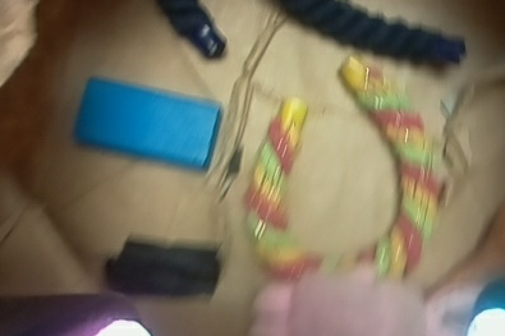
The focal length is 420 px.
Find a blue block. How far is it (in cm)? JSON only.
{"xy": [146, 123], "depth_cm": 19.1}
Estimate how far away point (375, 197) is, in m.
0.217
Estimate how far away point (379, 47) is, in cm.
21.2
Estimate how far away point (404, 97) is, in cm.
21.4
